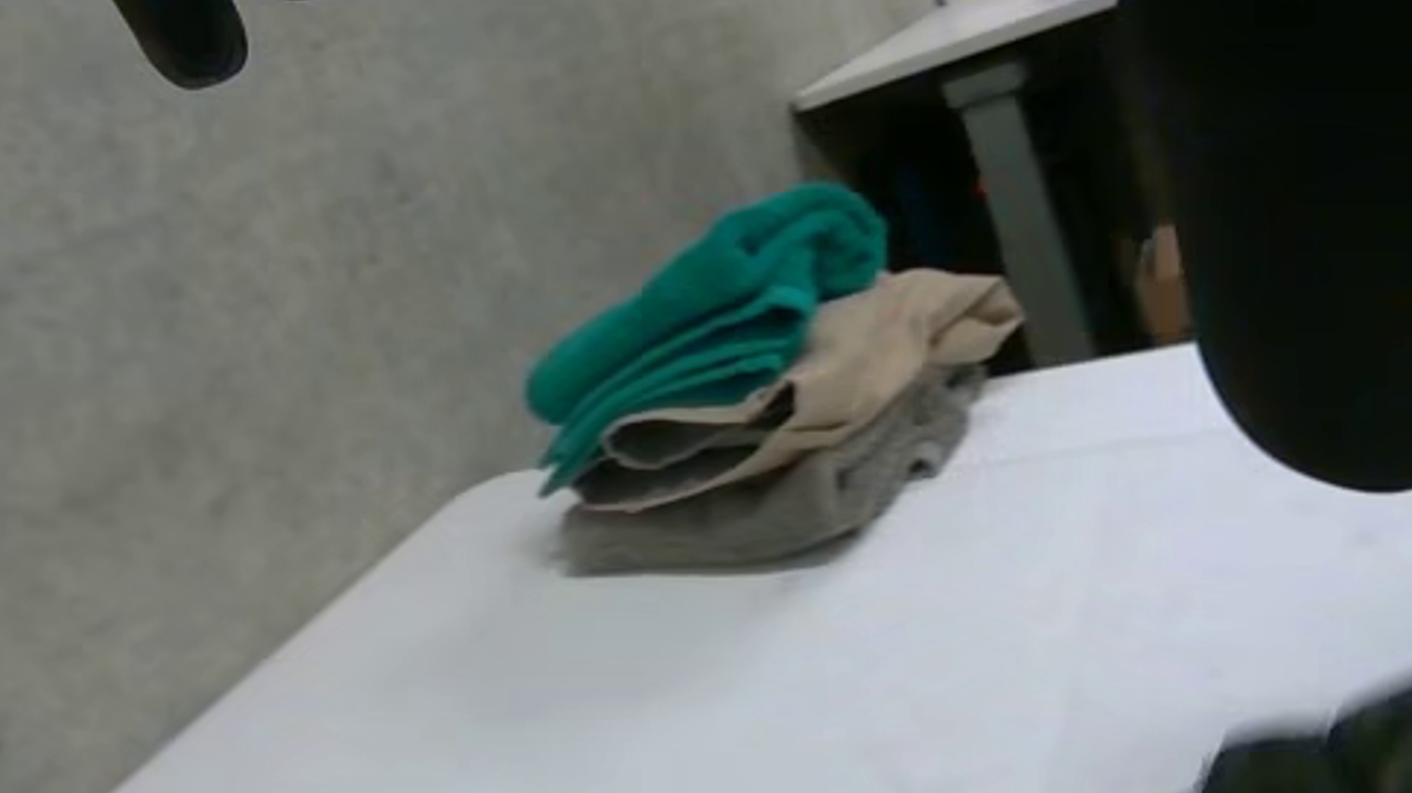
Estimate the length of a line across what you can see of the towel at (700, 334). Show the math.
Real span ≈ 23.9 cm
Edges: (547, 451), (867, 207)
Apparent span = √((867 - 547)² + (451 - 207)²) = 402 px
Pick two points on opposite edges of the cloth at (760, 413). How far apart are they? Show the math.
Real span ≈ 27.0 cm
Edges: (593, 507), (1001, 280)
Apparent span = √((1001 - 593)² + (507 - 280)²) = 467 px
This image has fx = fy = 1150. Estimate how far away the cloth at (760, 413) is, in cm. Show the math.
Distance = focal length × real span / apparent span = 1150 × 27.0 / 467 = 66.5 cm
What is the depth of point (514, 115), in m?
1.150
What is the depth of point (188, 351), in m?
0.775
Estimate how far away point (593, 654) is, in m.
0.597
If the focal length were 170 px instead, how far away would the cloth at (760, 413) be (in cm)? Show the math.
Distance = focal length × real span / apparent span = 170 × 27.0 / 467 = 9.8 cm
